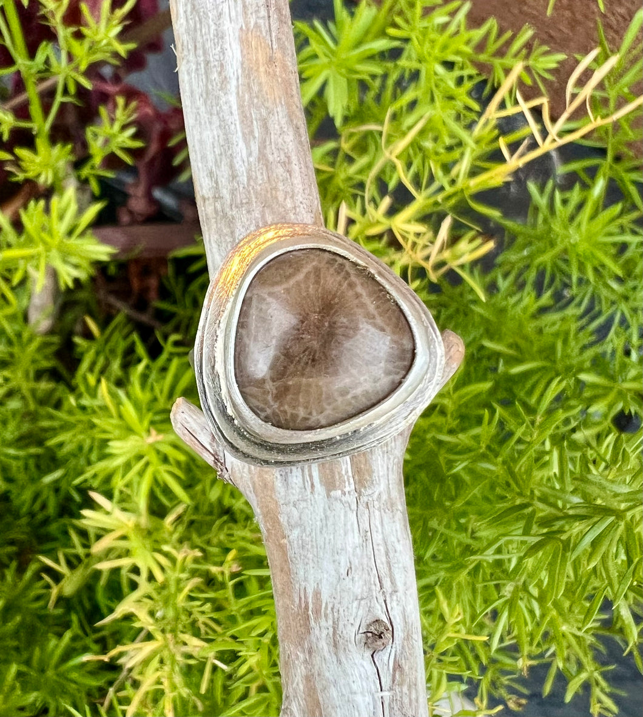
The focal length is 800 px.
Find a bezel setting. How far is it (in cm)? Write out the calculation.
Pixel: (222, 363)
Opposite edges: (201, 320), (427, 402)
Size in the image = sqrt((427 - 201)^2 + (402 - 320)^2) = 240 px
Real size ≈ 2.1 cm
Depth = focal length * real size / size in the image = 800 * 2.1 / 240 = 7.0 cm
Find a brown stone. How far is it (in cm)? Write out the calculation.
Pixel: (318, 340)
Opposite edges: (262, 418), (368, 271)
Size in the image = sqrt((368 - 262)^2 + (418 - 271)^2) = 181 px
Real size ≈ 1.5 cm
Depth = focal length * real size / size in the image = 800 * 1.5 / 181 = 6.6 cm
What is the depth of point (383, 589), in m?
0.085
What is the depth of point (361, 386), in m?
0.068
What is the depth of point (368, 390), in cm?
6.9
